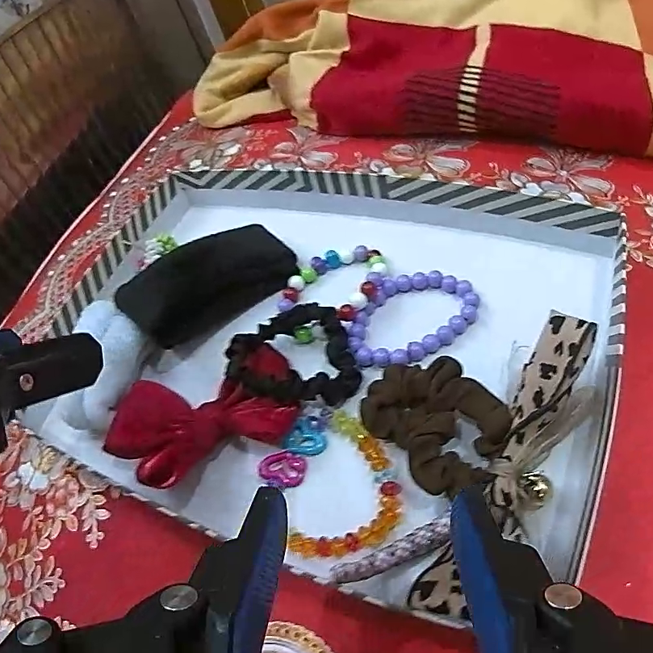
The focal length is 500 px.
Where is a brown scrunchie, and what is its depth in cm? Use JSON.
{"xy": [412, 406], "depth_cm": 22.8}
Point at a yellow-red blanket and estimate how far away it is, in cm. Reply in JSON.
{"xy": [587, 9], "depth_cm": 30.2}
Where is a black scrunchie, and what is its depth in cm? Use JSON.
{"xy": [340, 387], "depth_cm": 24.8}
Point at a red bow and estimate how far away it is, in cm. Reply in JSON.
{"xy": [156, 428], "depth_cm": 24.3}
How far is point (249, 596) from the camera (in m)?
0.085
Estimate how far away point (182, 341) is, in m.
0.273
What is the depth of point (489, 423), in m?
0.208
